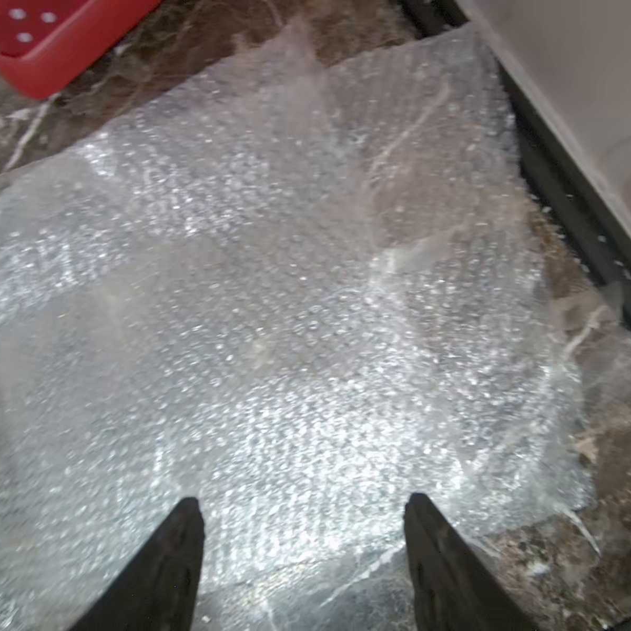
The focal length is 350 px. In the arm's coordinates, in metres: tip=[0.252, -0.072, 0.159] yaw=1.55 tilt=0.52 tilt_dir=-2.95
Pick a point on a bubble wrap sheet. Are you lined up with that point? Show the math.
Bubble wrap sheet: pixel (236, 312)
Spot straight below the gripper: (329, 405)
Gap right in the image ≈ -0.066 m
Gap up in the image ≈ 0.058 m
Image right, in the arm's axes = (cos(yaw), sin(yaw)) = (cos(1.55), sin(1.55)) = (0.021, 1.000)
Image up, in the arm's axes = (-sin(yaw), cos(yaw)) = (-1.000, 0.021)
Move = gap right · image right + gap up · image up = -0.066 · (0.021, 1.000) + 0.058 · (-1.000, 0.021) = (-0.059, -0.065) m
Target = tip + move = (0.252, -0.072) + (-0.059, -0.065) = (0.193, -0.137) m
Length of the move = √((-0.059)² + (-0.065)²) = 0.088 m
Lined up (within 0.02 m)? 0.088 ≥ 0.02, so no
